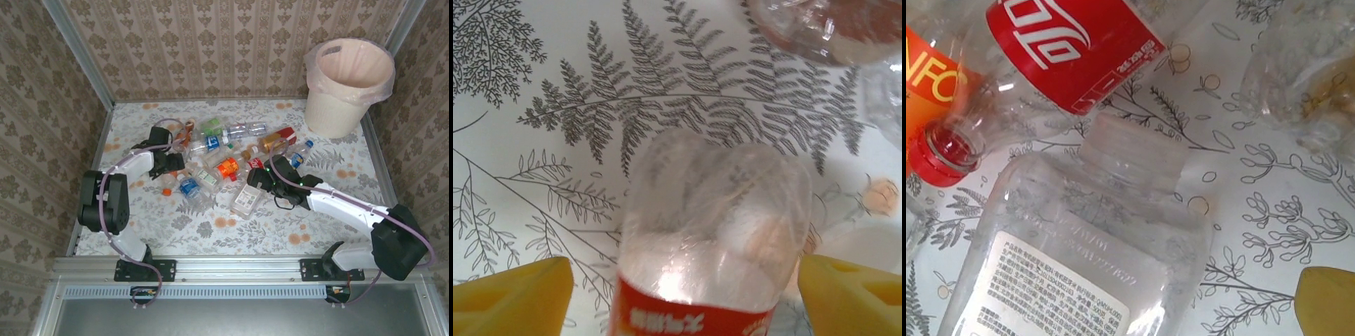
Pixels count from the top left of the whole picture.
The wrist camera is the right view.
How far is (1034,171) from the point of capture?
0.511 feet

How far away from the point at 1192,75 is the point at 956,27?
110mm

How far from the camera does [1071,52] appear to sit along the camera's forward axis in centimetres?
14.0

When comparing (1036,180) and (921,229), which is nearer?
(1036,180)

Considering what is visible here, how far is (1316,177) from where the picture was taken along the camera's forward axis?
16.3 centimetres

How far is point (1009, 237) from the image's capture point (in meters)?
0.15

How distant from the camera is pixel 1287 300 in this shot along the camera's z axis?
0.547ft

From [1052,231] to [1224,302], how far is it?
3.16 inches

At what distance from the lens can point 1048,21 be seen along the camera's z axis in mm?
136

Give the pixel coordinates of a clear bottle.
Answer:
(1071, 270)

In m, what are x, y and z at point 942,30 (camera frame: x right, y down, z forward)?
(-0.085, -0.062, 0.169)

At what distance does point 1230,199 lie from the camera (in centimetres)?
17.4

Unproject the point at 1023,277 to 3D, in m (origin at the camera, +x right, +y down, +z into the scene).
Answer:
(-0.041, 0.041, 0.151)

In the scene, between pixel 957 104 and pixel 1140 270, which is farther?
pixel 957 104

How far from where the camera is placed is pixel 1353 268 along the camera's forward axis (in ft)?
0.52

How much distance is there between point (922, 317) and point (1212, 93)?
0.696 ft

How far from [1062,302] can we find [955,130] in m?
0.10

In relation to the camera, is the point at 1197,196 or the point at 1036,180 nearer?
the point at 1036,180
